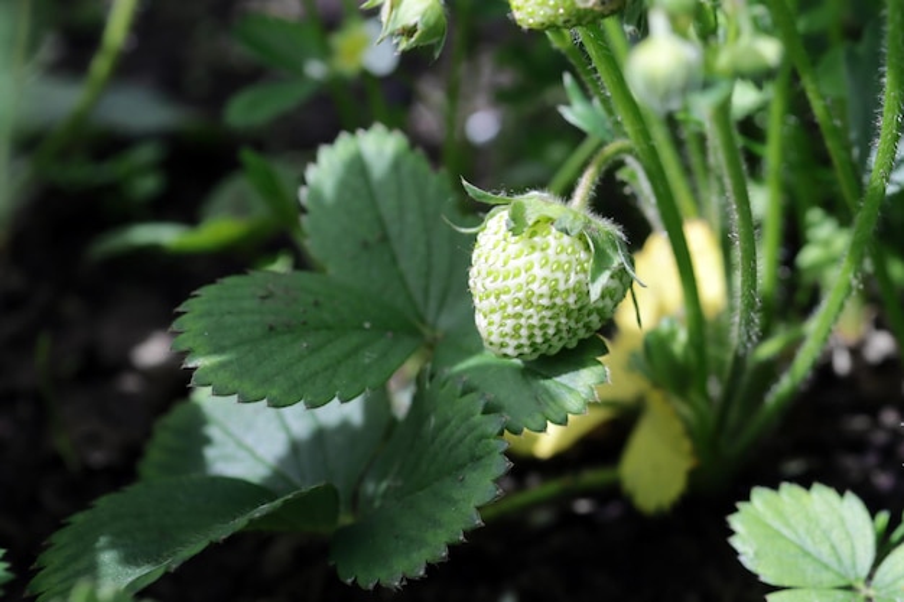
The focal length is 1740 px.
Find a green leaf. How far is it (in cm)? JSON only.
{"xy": [269, 443], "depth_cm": 37.2}
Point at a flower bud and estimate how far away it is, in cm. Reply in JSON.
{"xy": [663, 68], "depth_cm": 27.6}
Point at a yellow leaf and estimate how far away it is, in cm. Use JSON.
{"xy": [656, 458], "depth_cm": 37.6}
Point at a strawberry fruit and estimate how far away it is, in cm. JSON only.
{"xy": [543, 275], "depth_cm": 31.2}
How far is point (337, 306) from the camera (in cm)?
34.9
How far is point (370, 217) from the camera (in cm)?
37.4
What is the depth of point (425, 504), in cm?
32.6
